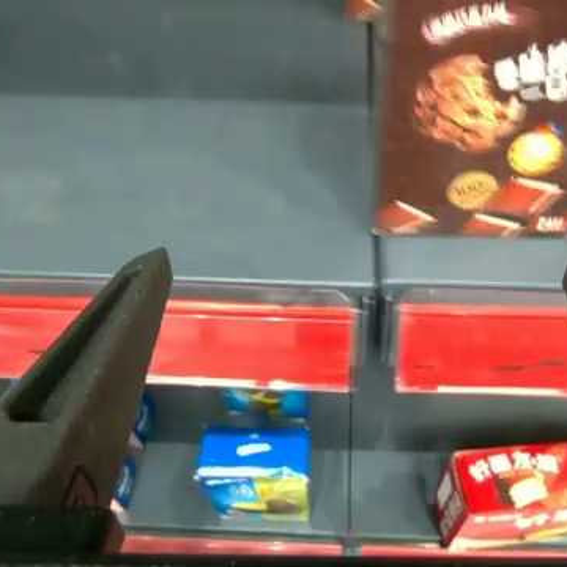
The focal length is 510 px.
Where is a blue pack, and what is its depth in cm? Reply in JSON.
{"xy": [254, 459], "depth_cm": 45.6}
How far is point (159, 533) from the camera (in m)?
0.536
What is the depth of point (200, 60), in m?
0.333
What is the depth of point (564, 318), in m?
0.210
